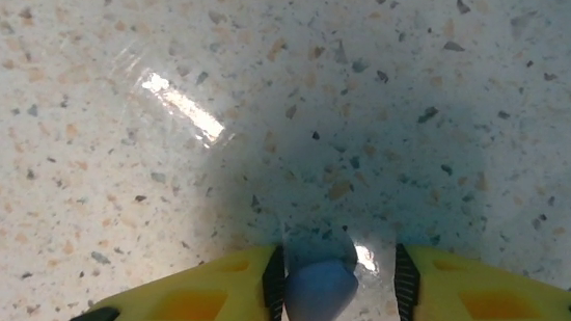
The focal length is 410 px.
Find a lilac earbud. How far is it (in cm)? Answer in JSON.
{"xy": [322, 288], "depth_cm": 8.5}
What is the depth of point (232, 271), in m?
0.08
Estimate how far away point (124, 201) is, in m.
0.09
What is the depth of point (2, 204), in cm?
9.1
